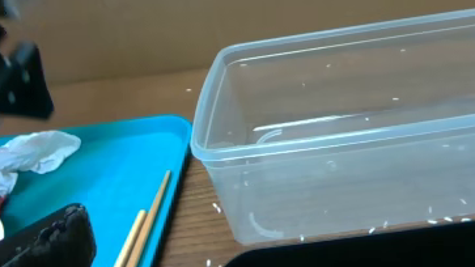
1. Camera frame question: should the TCP go up or down to point at the wooden chopstick at (x=132, y=262)?
down
2. How far is the wooden chopstick at (x=132, y=262) in front of your fingers, counting only the gripper's forward direction?
15.8 centimeters
3. left/right distance from the fingertips to the wooden chopstick at (x=132, y=262)
left: 12.2 centimeters
